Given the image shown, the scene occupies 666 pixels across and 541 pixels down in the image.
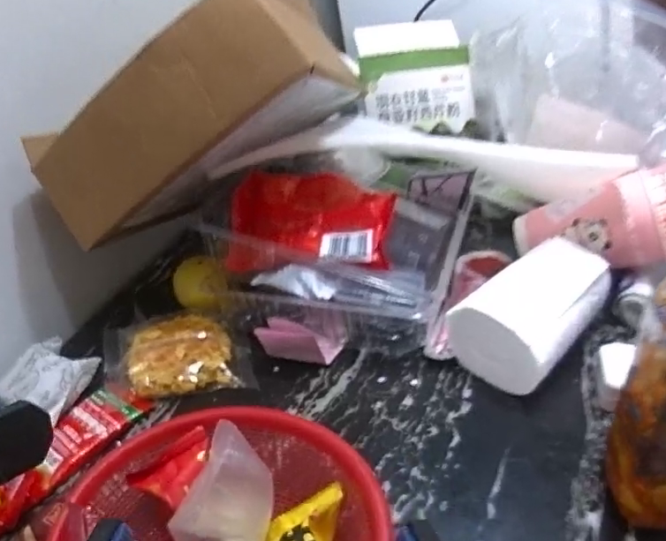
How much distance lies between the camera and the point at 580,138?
1.606ft

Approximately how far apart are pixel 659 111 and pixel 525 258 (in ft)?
0.736

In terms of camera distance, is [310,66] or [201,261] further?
[201,261]

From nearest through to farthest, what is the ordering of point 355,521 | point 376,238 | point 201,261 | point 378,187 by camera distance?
point 355,521
point 376,238
point 201,261
point 378,187

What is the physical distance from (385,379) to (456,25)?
0.698 meters

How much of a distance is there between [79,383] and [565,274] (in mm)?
389

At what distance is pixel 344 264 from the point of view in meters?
0.428

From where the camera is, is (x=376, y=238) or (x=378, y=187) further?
(x=378, y=187)

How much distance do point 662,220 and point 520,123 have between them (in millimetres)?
225

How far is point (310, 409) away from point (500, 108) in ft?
1.368

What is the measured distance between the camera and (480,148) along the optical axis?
0.386m

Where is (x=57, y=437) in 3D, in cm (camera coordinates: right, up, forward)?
(-20.9, -12.1, 36.0)

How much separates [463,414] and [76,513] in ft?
0.847

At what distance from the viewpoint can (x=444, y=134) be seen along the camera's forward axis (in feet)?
2.054

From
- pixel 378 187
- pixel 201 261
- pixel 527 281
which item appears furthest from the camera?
pixel 378 187

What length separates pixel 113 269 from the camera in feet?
1.871

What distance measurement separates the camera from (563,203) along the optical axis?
450 millimetres

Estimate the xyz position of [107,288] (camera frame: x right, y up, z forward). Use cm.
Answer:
(-24.7, -1.3, 56.4)

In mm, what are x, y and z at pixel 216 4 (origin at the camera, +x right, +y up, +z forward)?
(-71, 186, 336)

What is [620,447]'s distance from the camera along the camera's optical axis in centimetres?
27.0

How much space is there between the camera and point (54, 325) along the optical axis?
494 mm

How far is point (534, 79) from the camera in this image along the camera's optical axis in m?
0.517

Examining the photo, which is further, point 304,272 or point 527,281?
point 304,272
